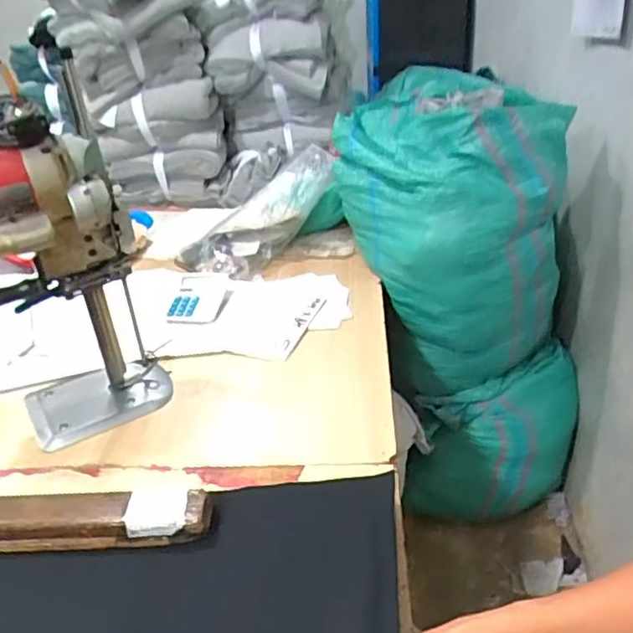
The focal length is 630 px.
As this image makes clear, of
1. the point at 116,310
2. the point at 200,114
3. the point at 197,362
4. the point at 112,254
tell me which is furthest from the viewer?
the point at 200,114

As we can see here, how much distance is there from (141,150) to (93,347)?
1.005m

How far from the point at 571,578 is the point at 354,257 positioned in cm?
107.0

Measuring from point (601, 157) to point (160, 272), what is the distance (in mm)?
1120

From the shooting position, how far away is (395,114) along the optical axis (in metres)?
1.492

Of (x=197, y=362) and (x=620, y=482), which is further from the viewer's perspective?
(x=620, y=482)

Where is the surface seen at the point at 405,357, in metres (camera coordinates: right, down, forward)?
(0.224, 0.102, 1.582)

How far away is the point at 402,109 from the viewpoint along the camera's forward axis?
1476 mm

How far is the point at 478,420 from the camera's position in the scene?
1.725 meters

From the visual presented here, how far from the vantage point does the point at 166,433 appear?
117.1cm

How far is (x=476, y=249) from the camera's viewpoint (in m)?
1.380

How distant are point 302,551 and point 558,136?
3.414ft

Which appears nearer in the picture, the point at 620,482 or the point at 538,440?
the point at 620,482

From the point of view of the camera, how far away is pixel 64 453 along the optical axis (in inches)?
42.54

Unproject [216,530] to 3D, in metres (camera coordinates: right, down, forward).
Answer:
(-0.136, 0.291, 0.856)

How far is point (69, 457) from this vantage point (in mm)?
1072

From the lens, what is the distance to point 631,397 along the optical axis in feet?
4.536

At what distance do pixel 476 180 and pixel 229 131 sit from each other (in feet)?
3.792

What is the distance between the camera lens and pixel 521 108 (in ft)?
4.357

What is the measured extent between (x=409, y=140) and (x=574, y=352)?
79.9 cm

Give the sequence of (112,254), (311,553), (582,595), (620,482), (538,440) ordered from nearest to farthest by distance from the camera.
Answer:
1. (582,595)
2. (311,553)
3. (112,254)
4. (620,482)
5. (538,440)

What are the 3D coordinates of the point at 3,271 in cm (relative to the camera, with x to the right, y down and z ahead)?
(-83.5, -12.0, 168.0)

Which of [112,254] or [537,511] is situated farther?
[537,511]
